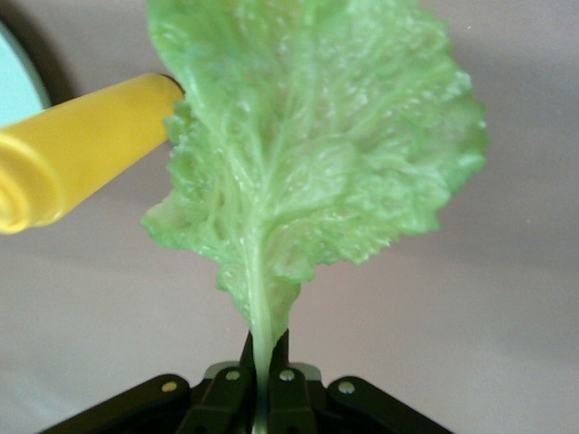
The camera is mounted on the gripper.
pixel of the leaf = column 312, row 151
